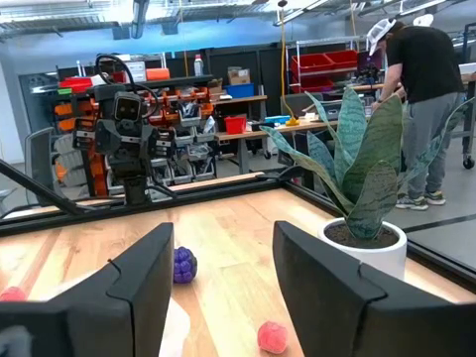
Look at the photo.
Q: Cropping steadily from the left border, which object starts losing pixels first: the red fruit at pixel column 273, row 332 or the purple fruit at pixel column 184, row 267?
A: the purple fruit
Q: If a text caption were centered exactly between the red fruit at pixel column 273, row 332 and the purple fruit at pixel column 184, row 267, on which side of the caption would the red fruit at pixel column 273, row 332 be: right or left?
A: right
